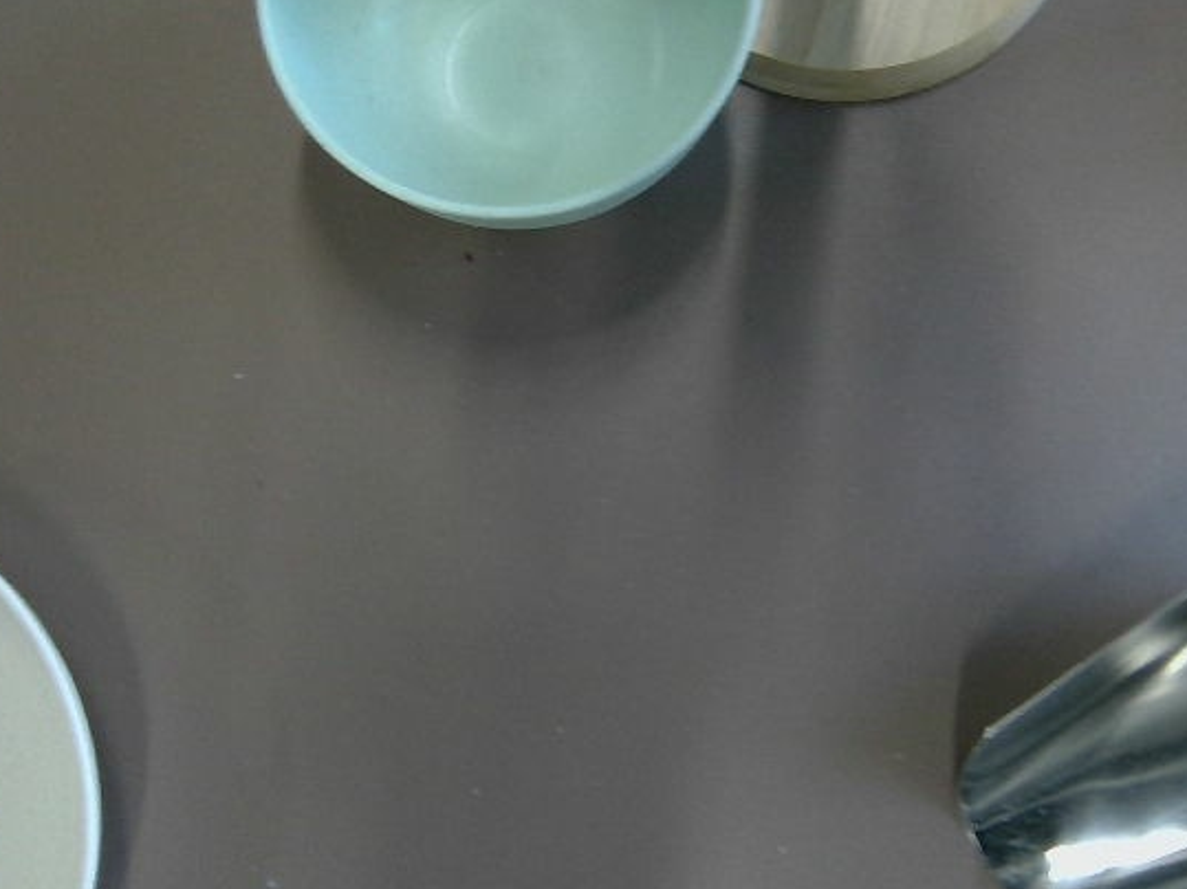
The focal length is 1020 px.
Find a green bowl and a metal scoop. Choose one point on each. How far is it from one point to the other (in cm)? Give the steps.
Green bowl: pixel (507, 73), depth ≈ 31.6 cm
Metal scoop: pixel (1152, 806), depth ≈ 27.4 cm
Offset across the image ≈ 27.8 cm
Depth offset = 31.6 - 27.4 = 4.2 cm
Distance = sqrt(offset across the image^2 + depth offset^2) = sqrt(27.8^2 + 4.2^2) = 28.1 cm
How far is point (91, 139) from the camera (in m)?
0.326
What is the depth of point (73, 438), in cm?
31.5
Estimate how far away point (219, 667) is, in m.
0.306
